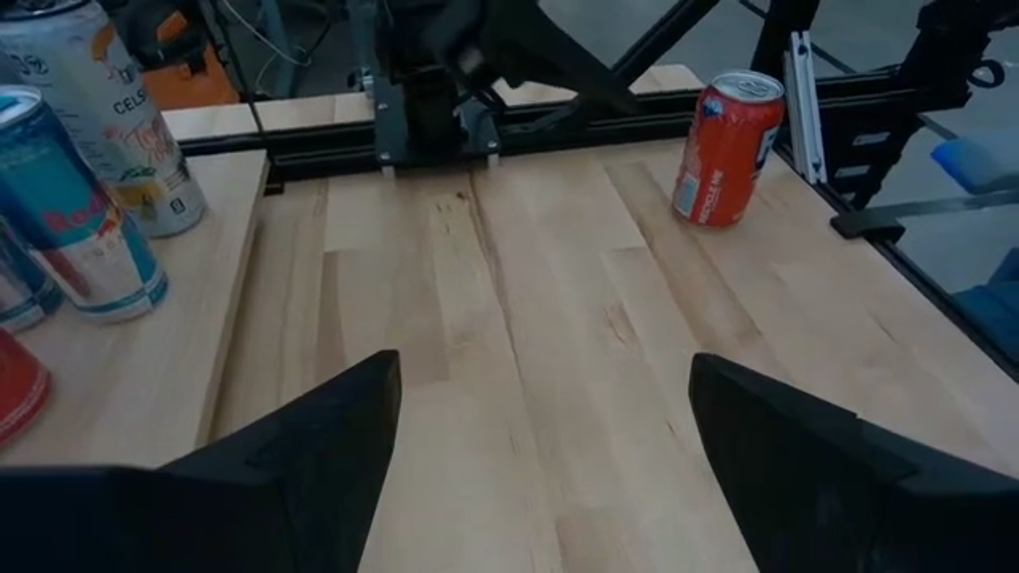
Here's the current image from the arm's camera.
Q: How wide does the can at column 741, row 105 measure? Roughly is fine.
A: 6cm
Q: Estimate the physical length of the can at column 741, row 105 from the picture. Roughly is fine.
A: 13cm
Q: How far away from the viewer does the can at column 741, row 105 sit? Roughly is fine.
A: 38cm
